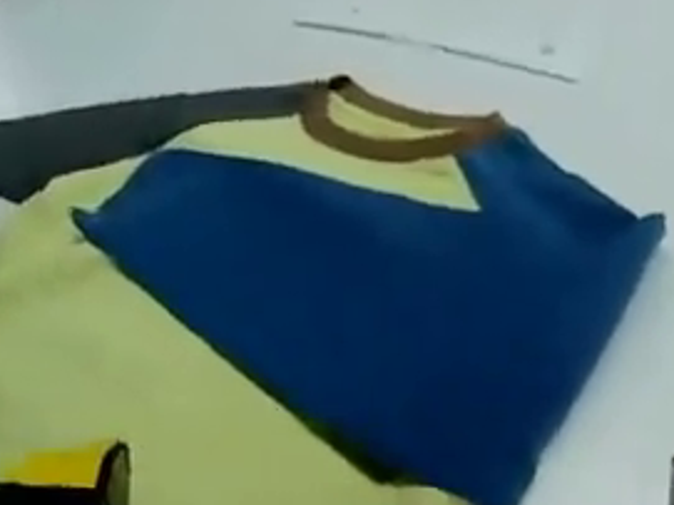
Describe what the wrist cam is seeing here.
A pale yellow-green shirt-like garment with a brown neckline lies on a light surface, with a large dark blue section across it. A dark grey sleeve-like section extends off to the left. A yellow and black piece, possibly part of the gripper, shows in the bottom left corner.

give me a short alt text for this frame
Multicoloured shirt on a pale surface

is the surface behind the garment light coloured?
Yes, it's whitish.

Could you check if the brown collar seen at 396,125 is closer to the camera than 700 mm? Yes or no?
yes

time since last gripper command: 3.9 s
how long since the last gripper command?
It's been 3.9 s since the last gripper command.

